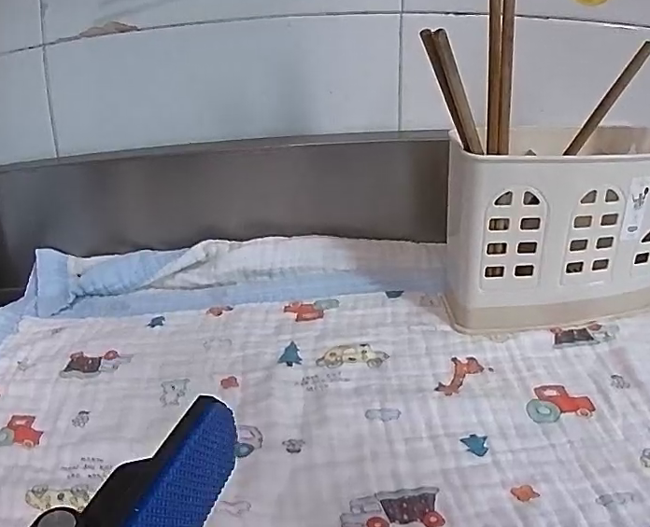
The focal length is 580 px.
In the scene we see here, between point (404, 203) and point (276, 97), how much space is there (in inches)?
5.85

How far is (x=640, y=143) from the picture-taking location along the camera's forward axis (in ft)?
1.34

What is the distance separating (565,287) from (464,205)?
0.345ft

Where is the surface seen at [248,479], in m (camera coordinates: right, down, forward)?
(-0.048, 0.123, 0.314)

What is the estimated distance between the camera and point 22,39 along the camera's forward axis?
453 mm

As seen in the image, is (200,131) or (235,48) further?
(200,131)

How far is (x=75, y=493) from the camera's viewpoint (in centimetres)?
30.3

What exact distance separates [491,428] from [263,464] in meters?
0.14

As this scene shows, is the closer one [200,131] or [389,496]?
[389,496]

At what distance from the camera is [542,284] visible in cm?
40.0

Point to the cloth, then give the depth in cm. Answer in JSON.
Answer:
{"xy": [459, 476], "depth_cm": 30.3}

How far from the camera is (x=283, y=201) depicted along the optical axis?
1.667 feet

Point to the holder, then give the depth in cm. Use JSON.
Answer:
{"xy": [567, 233], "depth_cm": 37.8}

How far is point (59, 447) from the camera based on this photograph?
339 mm

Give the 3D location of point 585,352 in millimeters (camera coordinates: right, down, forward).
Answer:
(187, 67, 385)

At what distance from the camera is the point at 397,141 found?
485 mm

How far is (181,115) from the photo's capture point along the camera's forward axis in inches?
19.49

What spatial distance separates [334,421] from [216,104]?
0.961ft
